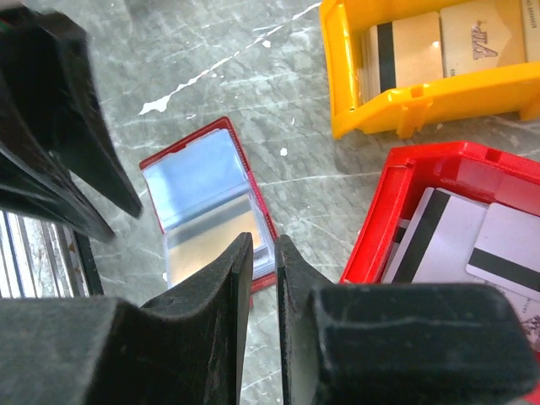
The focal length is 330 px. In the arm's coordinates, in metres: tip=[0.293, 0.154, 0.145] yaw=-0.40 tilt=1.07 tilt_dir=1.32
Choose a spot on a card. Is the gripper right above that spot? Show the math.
Card: at (504, 257)
Spot straight below the gripper: (316, 246)
Gap right in the image ≈ 0.134 m
Gap up in the image ≈ -0.009 m
Image right, in the arm's axes = (cos(yaw), sin(yaw)) = (cos(-0.40), sin(-0.40)) = (0.921, -0.389)
Image up, in the arm's axes = (-sin(yaw), cos(yaw)) = (0.389, 0.921)
Move = gap right × image right + gap up × image up = 0.134 × (0.921, -0.389) + (-0.009) × (0.389, 0.921) = (0.120, -0.060) m
New position = tip + move = (0.293, 0.154) + (0.120, -0.060) = (0.413, 0.094) m
Distance to move = √(0.120² + (-0.060)²) = 0.134 m
Lined up (within 0.02 m)? 0.134 ≥ 0.02, so no
